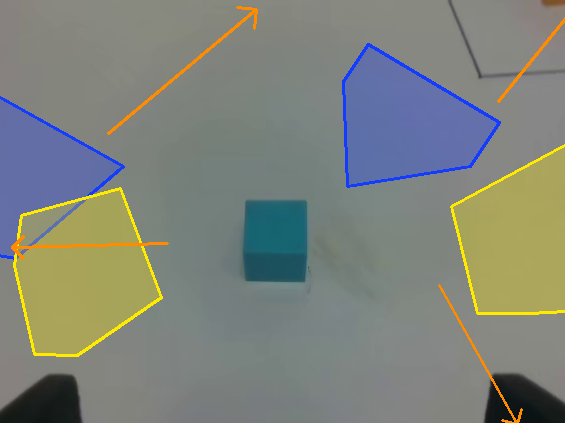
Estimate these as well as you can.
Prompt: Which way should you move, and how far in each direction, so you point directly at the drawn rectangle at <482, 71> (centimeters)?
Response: right 18.3, up 3.7

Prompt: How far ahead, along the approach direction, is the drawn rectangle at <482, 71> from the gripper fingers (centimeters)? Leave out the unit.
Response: 35.6

